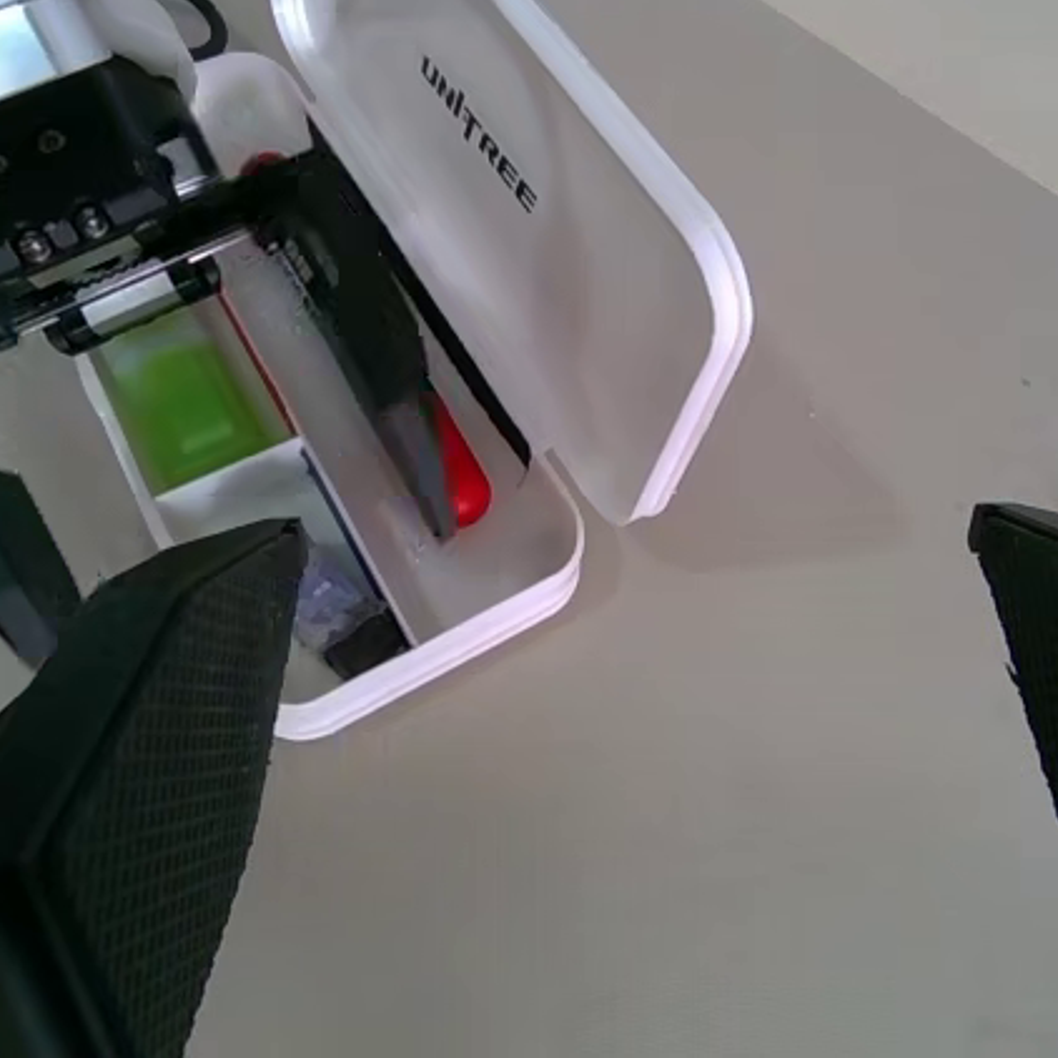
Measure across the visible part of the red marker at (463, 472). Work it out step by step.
Physical size ≈ 3.3 cm
Endpoints: (437, 393), (478, 517)
Apparent size = √((478 - 437)² + (517 - 393)²) = 131 px
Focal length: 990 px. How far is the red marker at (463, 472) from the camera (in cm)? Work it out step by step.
Depth = focal length × physical size / apparent size = 990 × 3.3 / 131 = 24.9 cm
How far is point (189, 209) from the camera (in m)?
0.182
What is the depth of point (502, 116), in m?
0.204
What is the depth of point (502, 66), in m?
0.195
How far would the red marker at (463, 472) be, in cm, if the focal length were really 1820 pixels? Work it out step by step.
Depth = focal length × physical size / apparent size = 1820 × 3.3 / 131 = 45.8 cm
